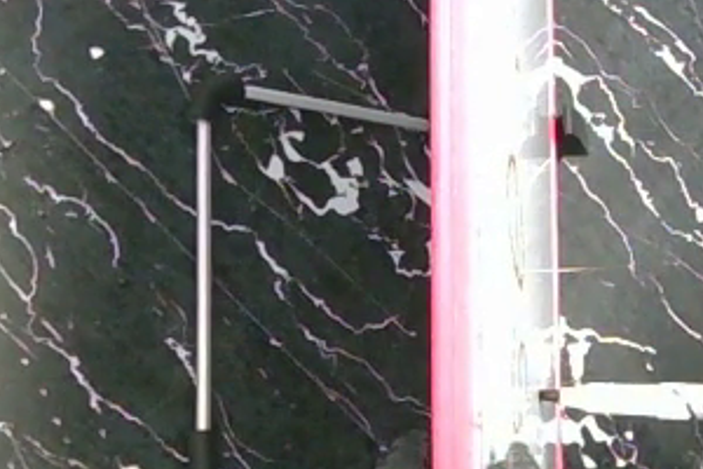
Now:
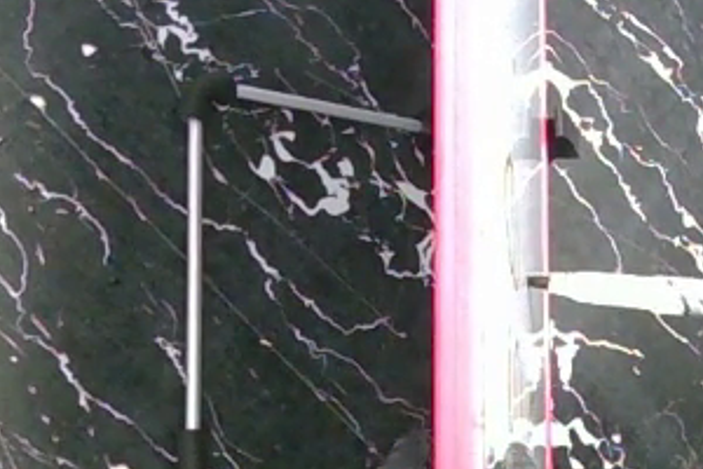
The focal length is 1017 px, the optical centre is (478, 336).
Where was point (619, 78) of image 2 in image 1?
[631, 73]
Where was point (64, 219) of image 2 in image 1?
[73, 222]
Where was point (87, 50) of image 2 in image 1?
[96, 53]
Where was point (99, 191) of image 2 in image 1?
[108, 193]
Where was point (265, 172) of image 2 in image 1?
[274, 172]
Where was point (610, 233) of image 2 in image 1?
[622, 229]
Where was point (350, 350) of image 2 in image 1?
[360, 349]
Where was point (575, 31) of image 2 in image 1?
[585, 26]
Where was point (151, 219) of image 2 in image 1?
[160, 221]
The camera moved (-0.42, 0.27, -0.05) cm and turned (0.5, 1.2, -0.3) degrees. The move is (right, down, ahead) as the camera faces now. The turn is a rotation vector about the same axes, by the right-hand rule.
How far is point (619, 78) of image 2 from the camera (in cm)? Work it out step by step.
Match in image 1: (631, 73)
Lens distortion: small
Without the rotation = (631, 73) rotated by (-0.5, -1.2, 0.3) degrees = (610, 84)
Parallax in x = 610 - 619 = -9 px, too small to triangulate
Depth by eye ≈ 49.5 cm
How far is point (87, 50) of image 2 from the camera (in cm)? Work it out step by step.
Match in image 1: (96, 53)
Lens distortion: small
Without the rotation = (96, 53) rotated by (-0.5, -1.2, 0.3) degrees = (74, 58)
Parallax in x = 74 - 87 = -13 px
Pixels from centre = 74 - 478 = -404 px
Depth = (focal length · move right - pixels from centre · move ahead) / parallax = (1017 · (-0.42) - (-404) · (-0.05)) / (-13) = (-427.14 - 20.2) / (-13) = -447.34 / (-13) = 34.4 cm
